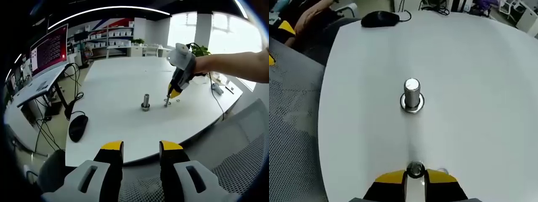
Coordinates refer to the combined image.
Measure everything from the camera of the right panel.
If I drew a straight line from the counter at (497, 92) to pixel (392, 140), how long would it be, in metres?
0.233
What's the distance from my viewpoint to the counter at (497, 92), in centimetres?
20.7
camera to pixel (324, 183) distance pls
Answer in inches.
6.2
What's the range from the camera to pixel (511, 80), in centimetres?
21.8
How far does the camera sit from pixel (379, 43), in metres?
0.270
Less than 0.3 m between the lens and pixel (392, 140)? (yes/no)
yes
